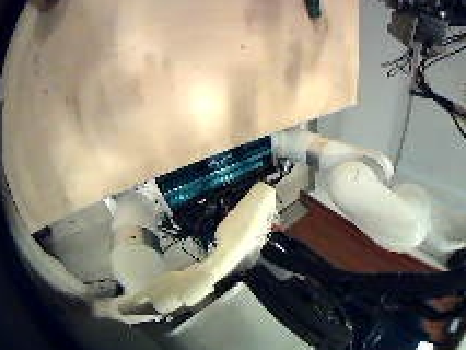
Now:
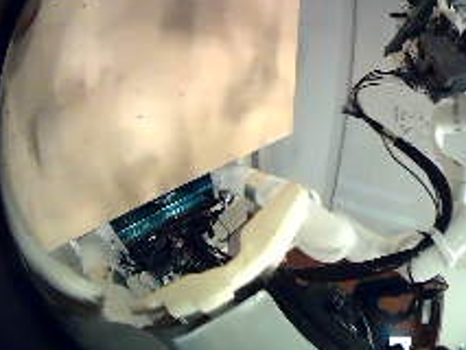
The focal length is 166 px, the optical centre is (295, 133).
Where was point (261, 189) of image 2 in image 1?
[325, 155]
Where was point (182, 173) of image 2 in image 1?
[241, 133]
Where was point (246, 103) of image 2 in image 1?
[309, 70]
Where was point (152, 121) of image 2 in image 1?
[210, 73]
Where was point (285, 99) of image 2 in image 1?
[350, 67]
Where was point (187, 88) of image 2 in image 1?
[248, 42]
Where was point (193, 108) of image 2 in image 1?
[255, 63]
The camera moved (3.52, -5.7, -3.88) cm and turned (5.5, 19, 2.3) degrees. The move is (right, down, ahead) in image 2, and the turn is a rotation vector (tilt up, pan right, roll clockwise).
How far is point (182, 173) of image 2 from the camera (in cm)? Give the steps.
Match in image 1: (241, 133)
Lens distortion: too large to triangulate
Estimated depth ≈ 34.5 cm
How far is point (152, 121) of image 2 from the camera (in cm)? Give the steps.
Match in image 1: (210, 73)
Lens distortion: too large to triangulate
Estimated depth ≈ 26.2 cm
